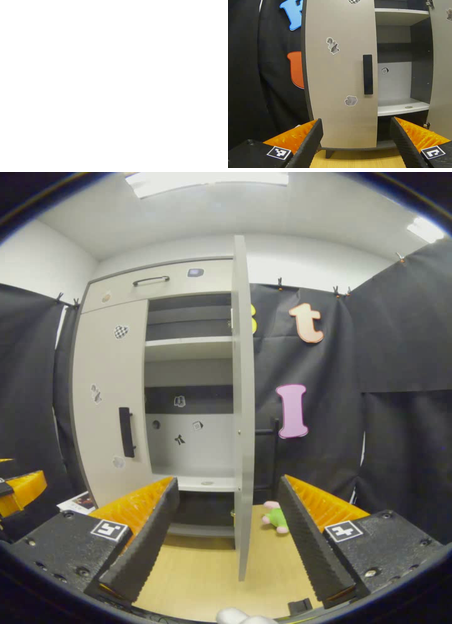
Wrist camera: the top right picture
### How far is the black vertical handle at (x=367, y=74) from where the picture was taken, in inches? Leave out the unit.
17.5

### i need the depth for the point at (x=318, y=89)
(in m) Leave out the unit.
0.496

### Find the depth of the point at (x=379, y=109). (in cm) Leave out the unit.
57.0

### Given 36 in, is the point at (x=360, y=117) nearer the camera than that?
yes

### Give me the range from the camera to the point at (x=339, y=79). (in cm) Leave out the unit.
47.8

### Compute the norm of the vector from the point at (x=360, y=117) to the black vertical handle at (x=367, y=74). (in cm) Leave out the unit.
20.0

